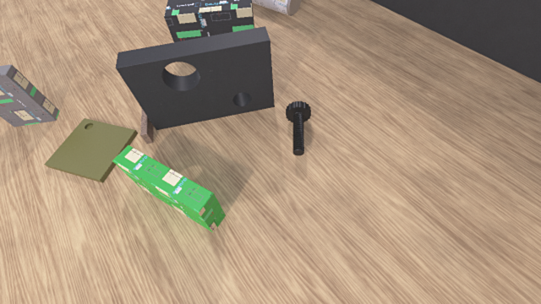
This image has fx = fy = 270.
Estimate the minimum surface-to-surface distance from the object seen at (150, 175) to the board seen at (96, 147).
About 5 centimetres
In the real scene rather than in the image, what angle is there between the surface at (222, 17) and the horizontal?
About 90°
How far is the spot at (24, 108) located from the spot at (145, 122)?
About 20 centimetres
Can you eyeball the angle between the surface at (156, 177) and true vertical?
About 90°
